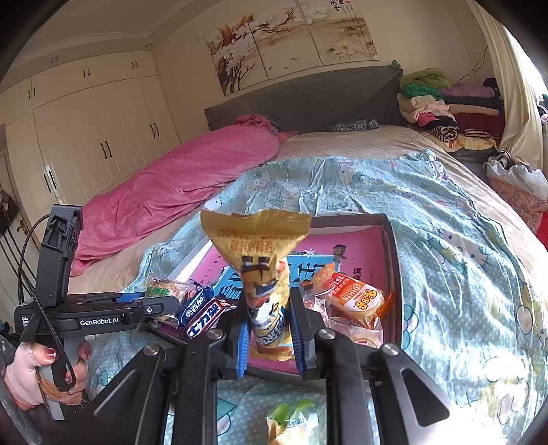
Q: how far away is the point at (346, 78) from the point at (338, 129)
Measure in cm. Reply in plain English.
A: Straight-line distance, the point at (338, 129) to the point at (346, 78): 54.6 centimeters.
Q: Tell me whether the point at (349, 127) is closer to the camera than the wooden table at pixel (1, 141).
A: This image doesn't seem to have a wooden table in it.
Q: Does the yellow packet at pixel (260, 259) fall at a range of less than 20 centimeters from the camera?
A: Yep
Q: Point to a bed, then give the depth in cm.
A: (393, 147), 73.2 centimeters
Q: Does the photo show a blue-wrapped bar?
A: Yep
